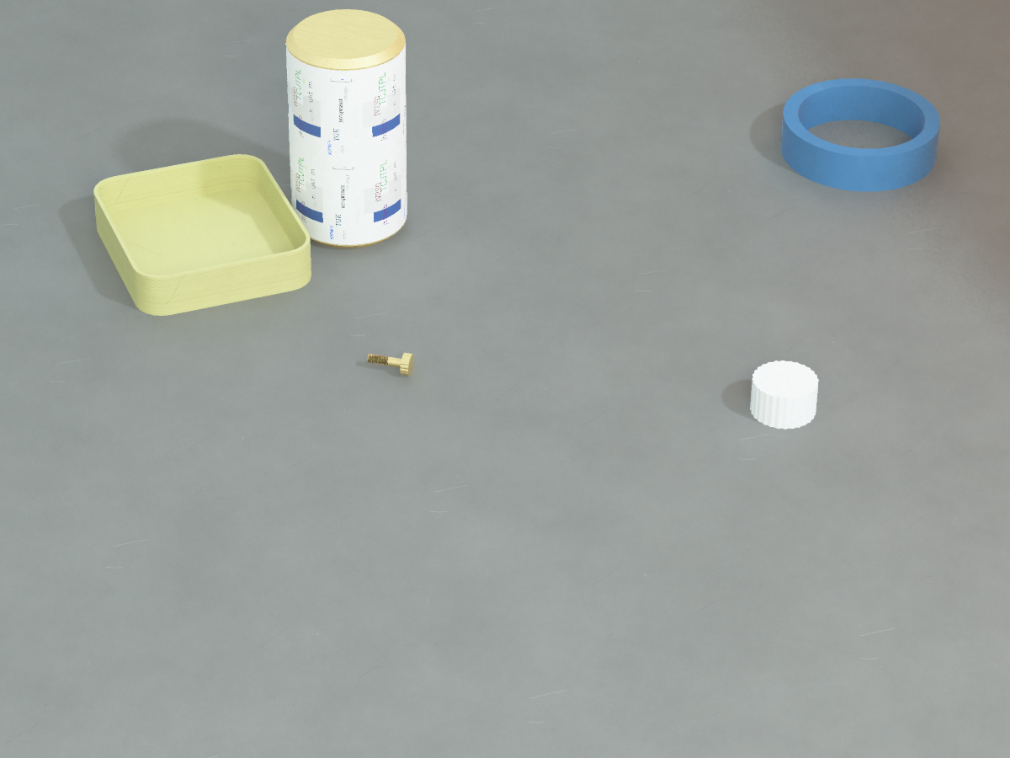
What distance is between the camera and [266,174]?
169.1cm

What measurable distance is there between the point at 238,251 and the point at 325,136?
0.287 feet

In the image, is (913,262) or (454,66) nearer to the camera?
(913,262)

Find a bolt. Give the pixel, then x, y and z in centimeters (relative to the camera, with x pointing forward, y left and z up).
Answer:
(395, 362), at (156.4, 5.9, 0.9)

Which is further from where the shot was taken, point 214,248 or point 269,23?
point 269,23

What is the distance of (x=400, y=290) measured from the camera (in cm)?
163.5

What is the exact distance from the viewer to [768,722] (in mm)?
1342

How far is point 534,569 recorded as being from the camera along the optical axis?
1432 millimetres

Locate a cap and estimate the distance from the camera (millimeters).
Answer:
(784, 394), 1522 millimeters

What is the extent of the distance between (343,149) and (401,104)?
0.042m

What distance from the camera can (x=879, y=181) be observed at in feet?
5.659

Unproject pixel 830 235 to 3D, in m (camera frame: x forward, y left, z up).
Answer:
(1.688, -0.187, 0.083)

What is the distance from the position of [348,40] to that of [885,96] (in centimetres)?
35.8

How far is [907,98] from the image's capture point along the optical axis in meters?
1.772

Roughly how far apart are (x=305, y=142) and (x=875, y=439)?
0.362 meters

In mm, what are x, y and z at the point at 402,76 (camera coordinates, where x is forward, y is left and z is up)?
(1629, 57, 168)

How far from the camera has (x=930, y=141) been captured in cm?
173.1

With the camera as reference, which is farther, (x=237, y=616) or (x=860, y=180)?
(x=860, y=180)

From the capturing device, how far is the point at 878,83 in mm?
1786
